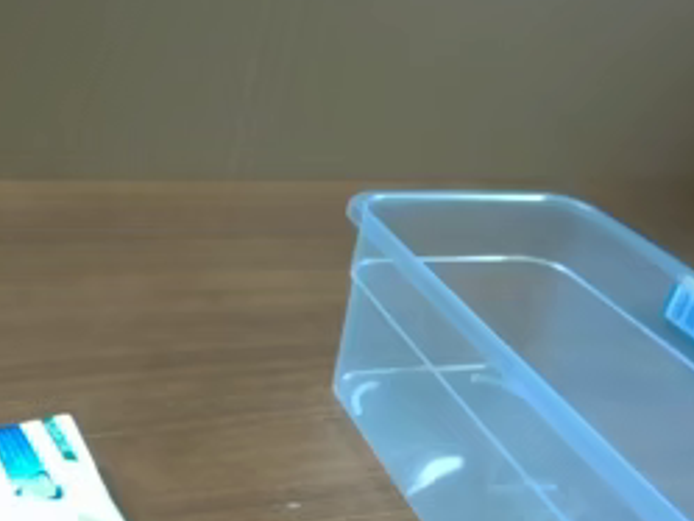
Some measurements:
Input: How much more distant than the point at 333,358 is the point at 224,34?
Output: 5.0 in behind.
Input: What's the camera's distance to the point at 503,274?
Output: It's roughly 18.3 in from the lens.
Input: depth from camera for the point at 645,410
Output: Close to 17.1 in.
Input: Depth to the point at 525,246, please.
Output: It's roughly 18.3 in from the lens.
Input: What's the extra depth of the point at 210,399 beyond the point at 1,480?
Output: Something like 4.6 in.
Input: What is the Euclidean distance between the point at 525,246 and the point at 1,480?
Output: Looks like 10.8 in.
